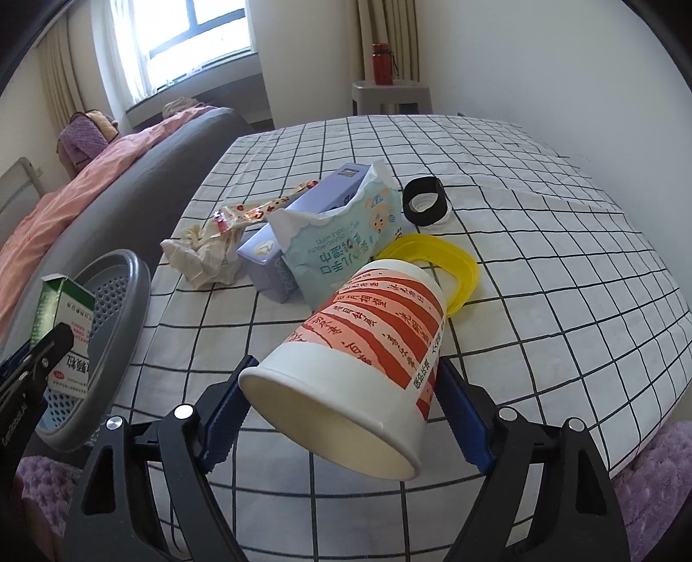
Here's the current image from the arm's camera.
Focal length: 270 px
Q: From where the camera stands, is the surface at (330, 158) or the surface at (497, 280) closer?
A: the surface at (497, 280)
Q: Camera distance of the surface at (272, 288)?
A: 7.2 inches
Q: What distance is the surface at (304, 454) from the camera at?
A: 4.9 inches
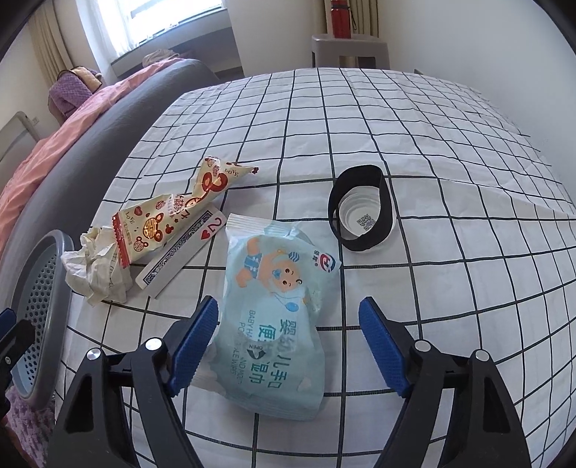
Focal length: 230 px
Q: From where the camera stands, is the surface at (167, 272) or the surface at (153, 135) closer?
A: the surface at (167, 272)
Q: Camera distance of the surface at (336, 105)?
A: 10.5 inches
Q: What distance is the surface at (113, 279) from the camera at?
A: 5.3 inches
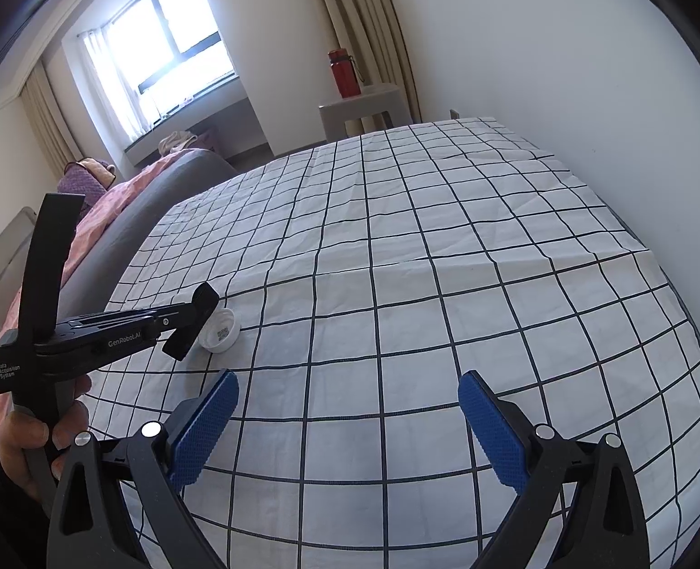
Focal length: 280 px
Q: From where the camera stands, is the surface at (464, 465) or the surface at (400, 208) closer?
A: the surface at (464, 465)
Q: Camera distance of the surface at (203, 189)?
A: 36.9 inches
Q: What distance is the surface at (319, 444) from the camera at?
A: 5.6 inches
